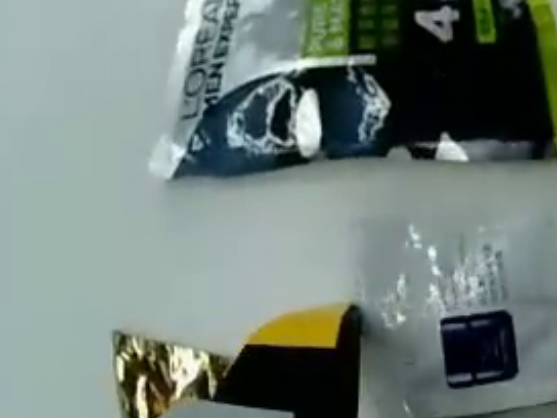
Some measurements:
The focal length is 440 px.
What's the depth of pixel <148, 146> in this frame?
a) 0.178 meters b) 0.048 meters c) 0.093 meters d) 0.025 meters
a) 0.178 meters

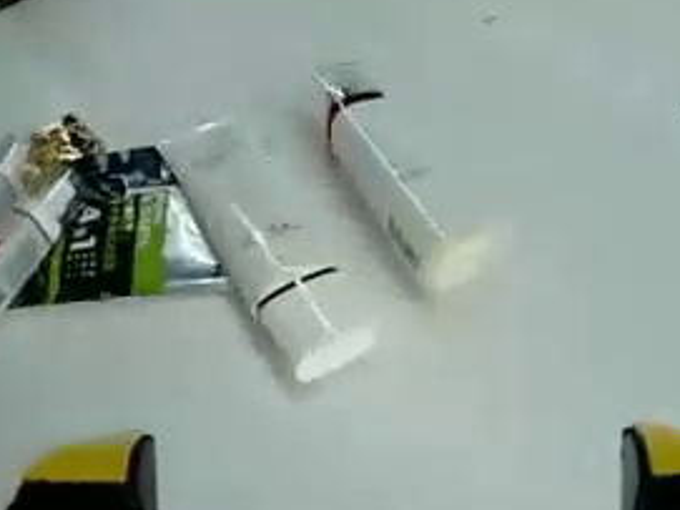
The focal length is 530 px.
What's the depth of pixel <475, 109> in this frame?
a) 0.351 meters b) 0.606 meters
a) 0.351 meters

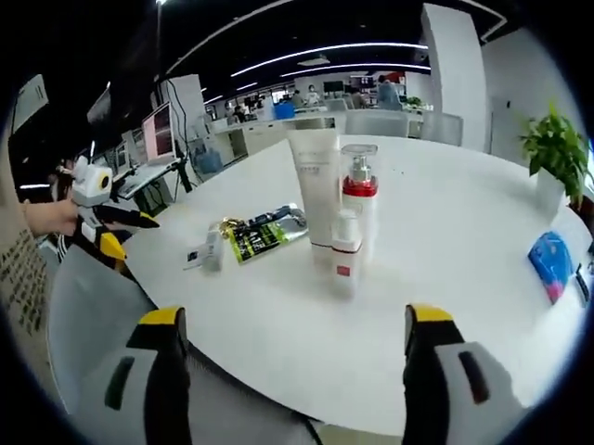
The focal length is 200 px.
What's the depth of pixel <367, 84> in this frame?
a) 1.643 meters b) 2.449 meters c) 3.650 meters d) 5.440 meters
c) 3.650 meters

